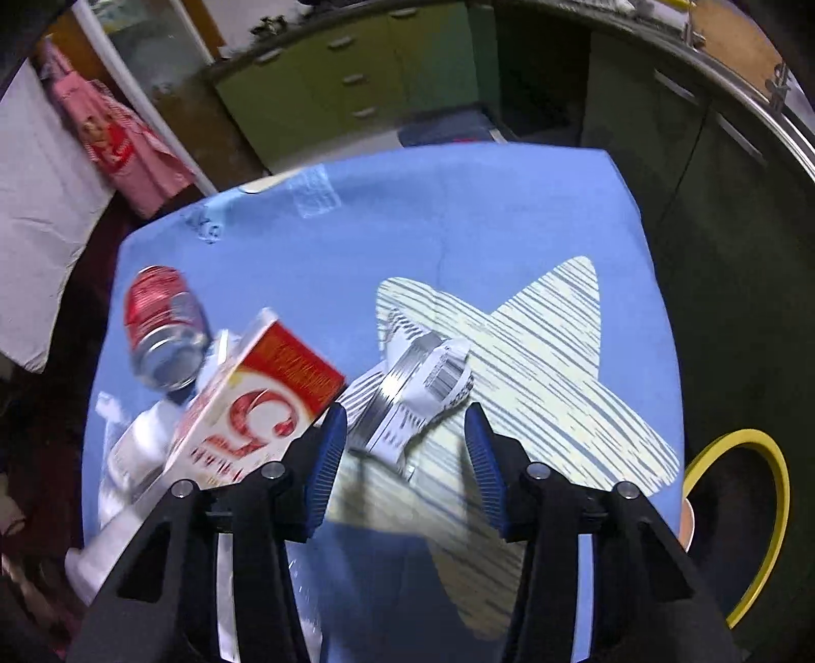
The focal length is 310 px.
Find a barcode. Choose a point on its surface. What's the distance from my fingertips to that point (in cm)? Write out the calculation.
Where the fingertips would meet: pixel (407, 420), depth ≈ 12.9 cm
Barcode: pixel (439, 383), depth ≈ 14.6 cm
Forward = object depth - fingertip depth = 14.6 - 12.9 = 1.7 cm
Right of the fingertips ≈ 1.5 cm
Down from the fingertips ≈ -1.3 cm
Total distance = √(forward² + right² + down²) = √(1.7² + 1.5² + (-1.3)²) = 2.6 cm
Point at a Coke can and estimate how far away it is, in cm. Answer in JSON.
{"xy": [165, 328], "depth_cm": 17.3}
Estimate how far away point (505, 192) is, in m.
0.201
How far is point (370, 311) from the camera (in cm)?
19.9
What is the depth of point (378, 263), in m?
0.212
